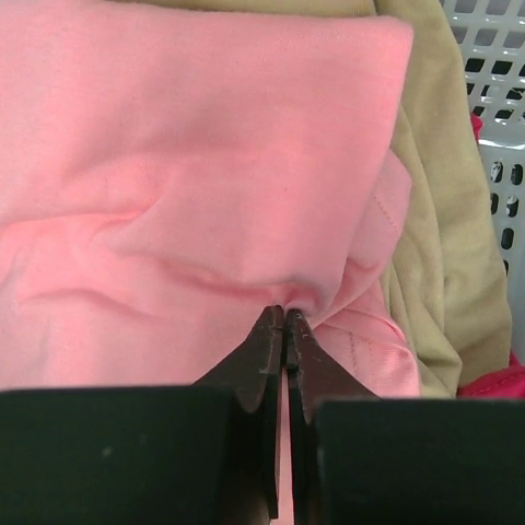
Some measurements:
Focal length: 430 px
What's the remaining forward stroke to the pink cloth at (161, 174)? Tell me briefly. The approach-axis offset between the TCP and the pink cloth at (161, 174) is 0.040 meters.
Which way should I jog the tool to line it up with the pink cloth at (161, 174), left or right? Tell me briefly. Aligning the TCP with the pink cloth at (161, 174) requires a shift to the left.
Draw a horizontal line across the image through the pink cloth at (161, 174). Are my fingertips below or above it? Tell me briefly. The fingertips appear below the pink cloth at (161, 174) in the image.
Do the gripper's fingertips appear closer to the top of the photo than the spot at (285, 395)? Yes.
